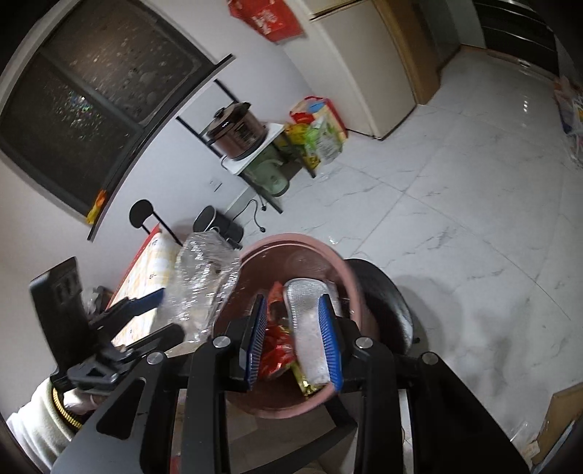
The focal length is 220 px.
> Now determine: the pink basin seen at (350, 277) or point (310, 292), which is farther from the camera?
point (310, 292)
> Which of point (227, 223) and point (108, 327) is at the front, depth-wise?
point (108, 327)
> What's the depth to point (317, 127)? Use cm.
122.1
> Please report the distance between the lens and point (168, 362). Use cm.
6.7
